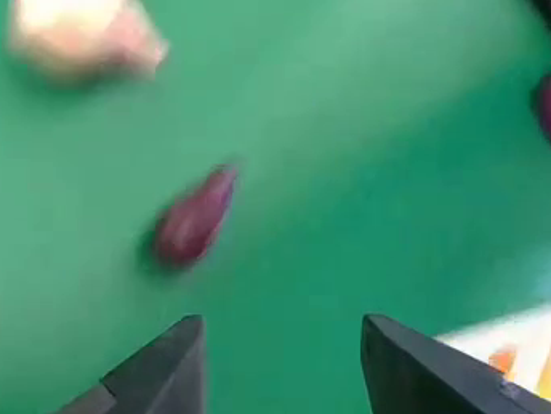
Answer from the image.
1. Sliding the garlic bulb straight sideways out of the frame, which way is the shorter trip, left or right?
left
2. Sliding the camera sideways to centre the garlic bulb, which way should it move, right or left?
left
